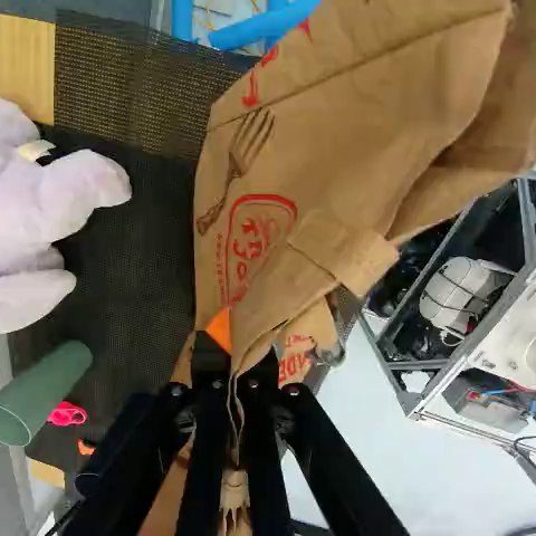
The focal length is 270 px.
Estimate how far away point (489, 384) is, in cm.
62.7
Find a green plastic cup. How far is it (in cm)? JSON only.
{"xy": [20, 408], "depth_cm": 37.5}
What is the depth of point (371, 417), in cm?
129.9
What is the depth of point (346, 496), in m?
0.084
